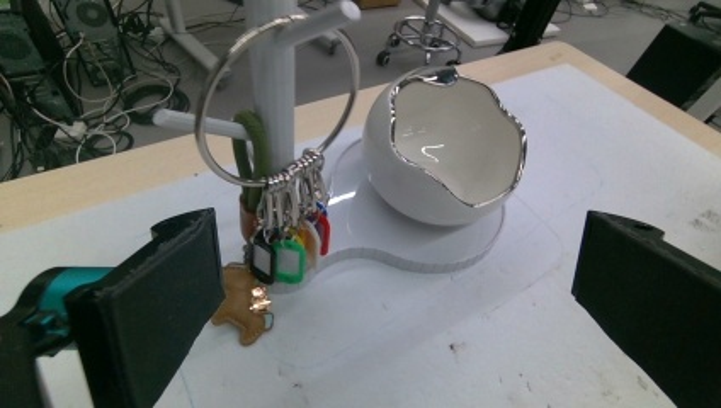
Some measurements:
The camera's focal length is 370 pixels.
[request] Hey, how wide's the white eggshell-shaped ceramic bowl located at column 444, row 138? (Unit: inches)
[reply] 5.1
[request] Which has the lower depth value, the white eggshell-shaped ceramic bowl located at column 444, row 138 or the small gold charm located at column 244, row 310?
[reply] small gold charm
